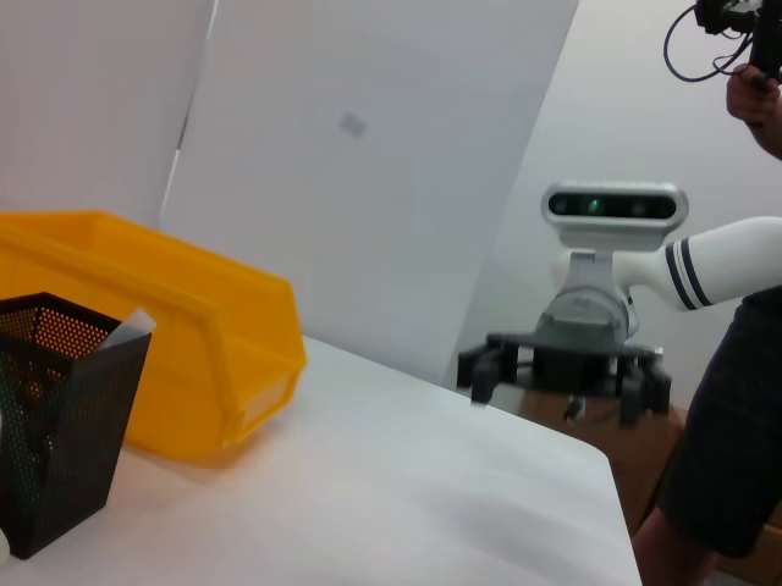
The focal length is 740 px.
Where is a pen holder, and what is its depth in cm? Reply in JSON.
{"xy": [55, 427], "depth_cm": 35.5}
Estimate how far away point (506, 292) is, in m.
2.552
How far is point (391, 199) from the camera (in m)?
0.876
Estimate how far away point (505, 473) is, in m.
0.670
